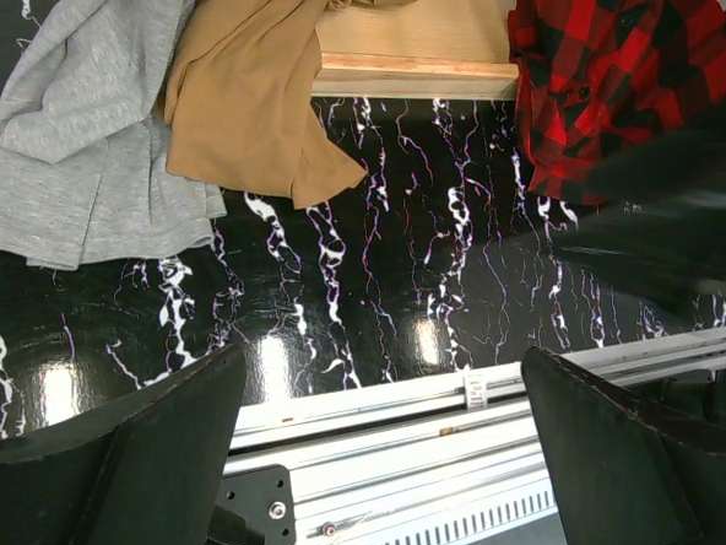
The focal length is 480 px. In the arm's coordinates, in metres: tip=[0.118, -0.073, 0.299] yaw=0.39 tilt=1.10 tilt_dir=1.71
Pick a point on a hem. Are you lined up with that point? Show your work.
Hem: pixel (86, 147)
Spot straight below the gripper: (242, 373)
Gap right in the image ≈ -0.133 m
Gap up in the image ≈ 0.171 m
Image right, in the arm's axes = (cos(yaw), sin(yaw)) = (cos(0.39), sin(0.39)) = (0.925, 0.380)
Image up, in the arm's axes = (-sin(yaw), cos(yaw)) = (-0.380, 0.925)
Move = gap right * image right + gap up * image up = -0.133 * (0.925, 0.380) + 0.171 * (-0.380, 0.925) = (-0.188, 0.108) m
Target = tip + move = (0.118, -0.073) + (-0.188, 0.108) = (-0.070, 0.035) m
Distance to move = sqrt((-0.188)^2 + 0.108^2) = 0.217 m
Lined up (within 0.02 m)? 0.217 >= 0.02, so no
